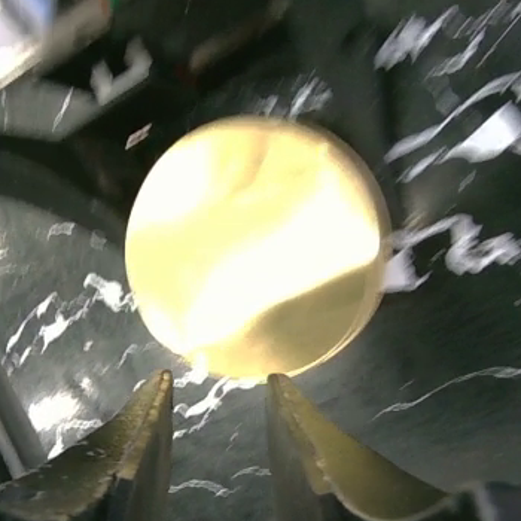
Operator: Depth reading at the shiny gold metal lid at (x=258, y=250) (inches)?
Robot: around 7.1 in
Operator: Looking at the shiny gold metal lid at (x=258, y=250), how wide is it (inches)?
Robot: around 3.3 in
